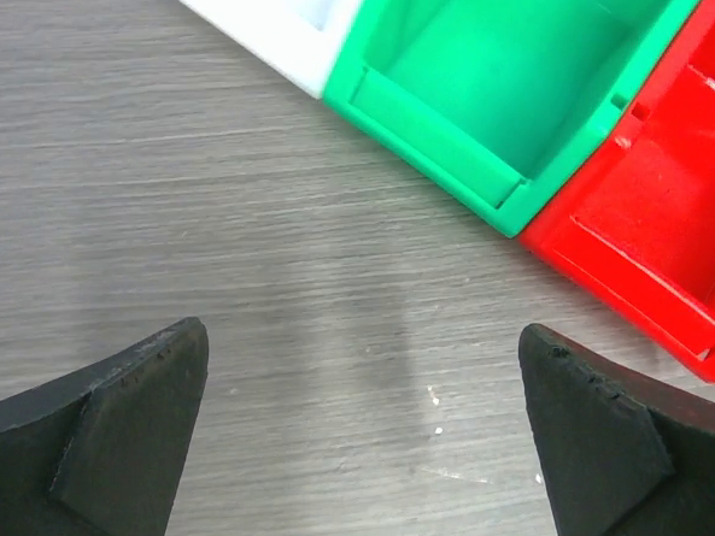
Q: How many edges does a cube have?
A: A cube has 12 edges.
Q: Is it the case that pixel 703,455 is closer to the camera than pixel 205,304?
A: yes
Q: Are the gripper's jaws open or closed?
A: The gripper's jaws are open.
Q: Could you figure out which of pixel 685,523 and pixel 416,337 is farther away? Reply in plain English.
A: Pixel 416,337.
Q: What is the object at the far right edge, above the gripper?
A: A red bin
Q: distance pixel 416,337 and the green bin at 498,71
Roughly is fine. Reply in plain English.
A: Just about 16 cm.
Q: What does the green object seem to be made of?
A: Plastic
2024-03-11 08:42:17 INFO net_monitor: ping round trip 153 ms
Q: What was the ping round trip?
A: The ping round trip was 153 ms.
